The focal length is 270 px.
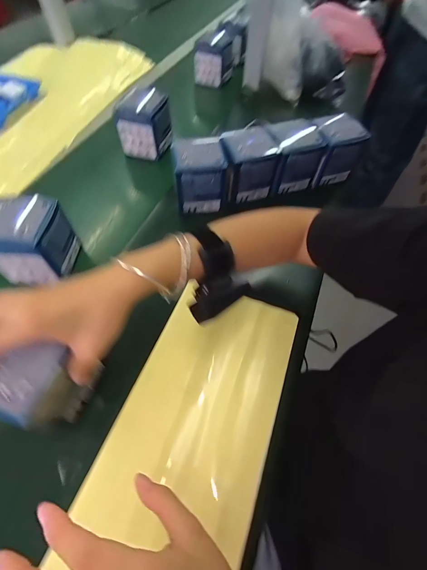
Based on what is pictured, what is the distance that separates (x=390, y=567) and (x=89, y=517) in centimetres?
27.8

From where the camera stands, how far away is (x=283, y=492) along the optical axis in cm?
30.1

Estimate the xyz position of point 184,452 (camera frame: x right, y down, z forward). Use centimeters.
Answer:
(-3.3, 19.1, 31.3)

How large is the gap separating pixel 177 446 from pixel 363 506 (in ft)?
0.671

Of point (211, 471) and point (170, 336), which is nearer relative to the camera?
point (211, 471)

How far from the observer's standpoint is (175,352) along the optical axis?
0.360m

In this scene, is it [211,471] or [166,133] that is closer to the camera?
[211,471]

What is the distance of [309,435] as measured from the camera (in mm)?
332

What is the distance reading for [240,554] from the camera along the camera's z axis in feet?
0.825

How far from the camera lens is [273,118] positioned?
74.4 centimetres

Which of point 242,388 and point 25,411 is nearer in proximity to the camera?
point 25,411

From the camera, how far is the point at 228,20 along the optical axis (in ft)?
2.420

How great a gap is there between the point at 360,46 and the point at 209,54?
560 millimetres

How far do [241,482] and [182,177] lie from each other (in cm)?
40.6

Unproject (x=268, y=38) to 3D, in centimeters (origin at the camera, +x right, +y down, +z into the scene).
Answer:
(11.3, -50.9, 56.7)

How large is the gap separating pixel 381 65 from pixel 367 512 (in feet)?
3.932

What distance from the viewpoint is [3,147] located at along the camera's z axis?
59.2 centimetres

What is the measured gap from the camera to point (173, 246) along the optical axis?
265mm

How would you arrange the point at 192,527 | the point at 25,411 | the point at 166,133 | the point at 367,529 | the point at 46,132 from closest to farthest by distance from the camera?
the point at 192,527 → the point at 25,411 → the point at 367,529 → the point at 166,133 → the point at 46,132

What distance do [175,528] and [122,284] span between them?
179 mm

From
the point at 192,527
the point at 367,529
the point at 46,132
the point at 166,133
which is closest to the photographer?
the point at 192,527

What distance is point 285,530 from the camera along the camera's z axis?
10.93 inches

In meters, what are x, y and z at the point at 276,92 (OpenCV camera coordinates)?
(0.158, -0.486, 0.691)
